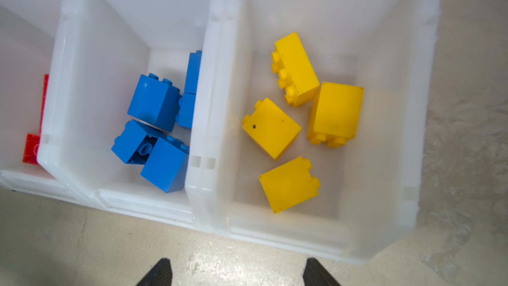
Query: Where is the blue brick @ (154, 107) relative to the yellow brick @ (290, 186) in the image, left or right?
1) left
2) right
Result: 1) left
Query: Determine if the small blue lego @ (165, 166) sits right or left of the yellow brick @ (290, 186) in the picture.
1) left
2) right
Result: 1) left
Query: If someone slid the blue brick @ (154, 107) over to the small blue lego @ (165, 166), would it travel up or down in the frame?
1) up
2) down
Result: 2) down
